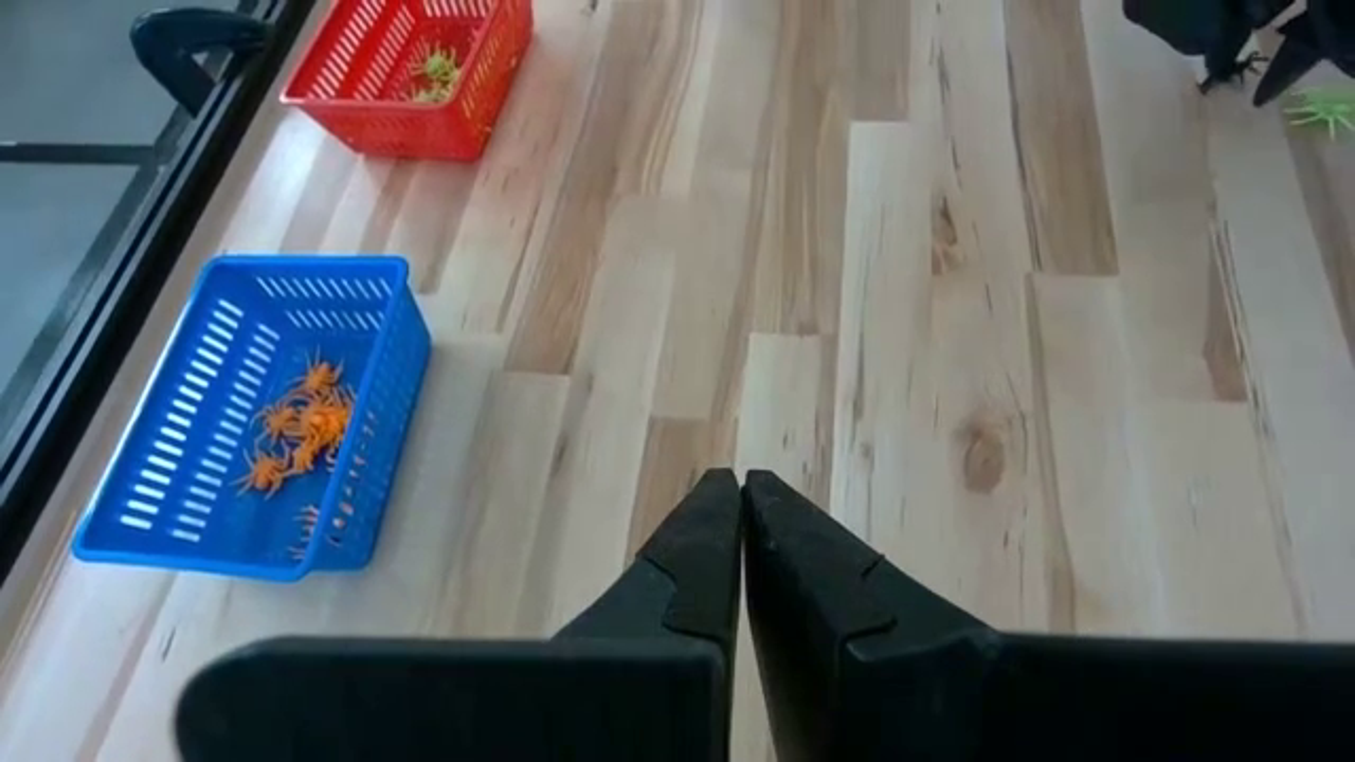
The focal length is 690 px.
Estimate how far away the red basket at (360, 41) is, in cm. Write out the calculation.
True size ~ 12.8 cm
Edges: (291, 80), (511, 80)
Size in the image = 511 - 291 = 220 px
Depth = focal length * true size / size in the image = 690 * 12.8 / 220 = 40.1 cm
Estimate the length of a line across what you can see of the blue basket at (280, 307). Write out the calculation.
True size ~ 11.7 cm
Edges: (152, 383), (398, 453)
Size in the image = sqrt((398 - 152)**2 + (453 - 383)**2) = 256 px
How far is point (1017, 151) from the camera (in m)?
0.372
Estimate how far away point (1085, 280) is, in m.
0.333
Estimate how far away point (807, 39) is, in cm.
43.3
